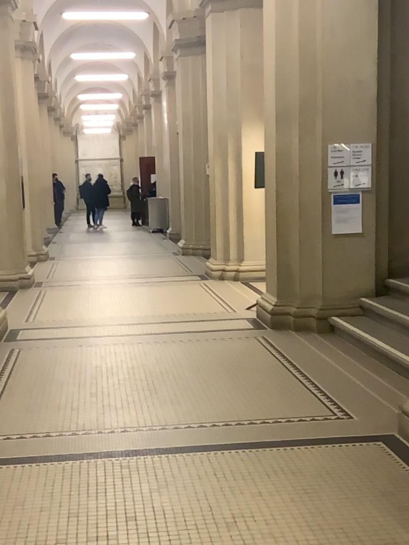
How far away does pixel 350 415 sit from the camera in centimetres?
497

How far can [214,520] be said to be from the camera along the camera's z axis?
358 cm

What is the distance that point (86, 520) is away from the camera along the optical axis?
3588 millimetres

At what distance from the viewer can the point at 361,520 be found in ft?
11.7
